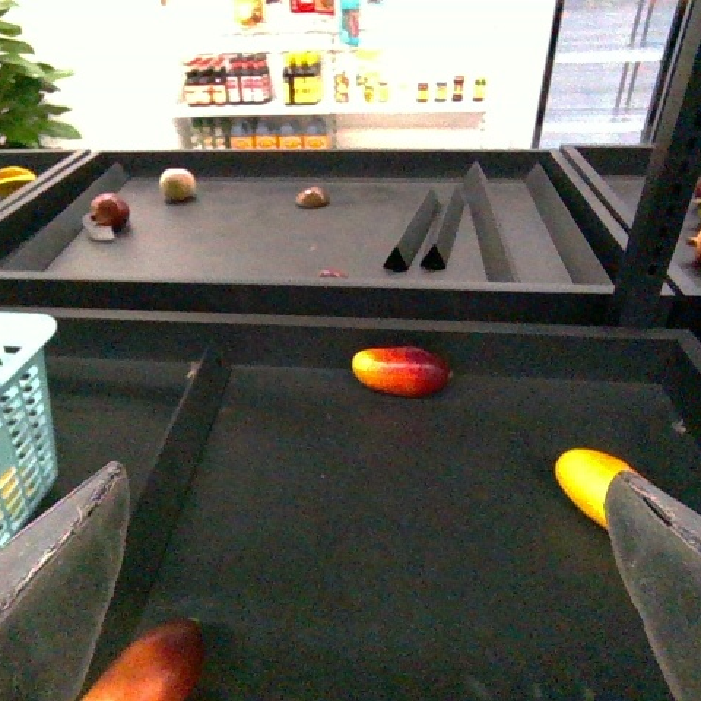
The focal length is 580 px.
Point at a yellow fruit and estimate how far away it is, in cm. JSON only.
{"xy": [586, 470], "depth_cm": 57.6}
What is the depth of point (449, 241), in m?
1.13
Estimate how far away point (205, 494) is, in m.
0.63
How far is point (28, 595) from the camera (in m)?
0.07
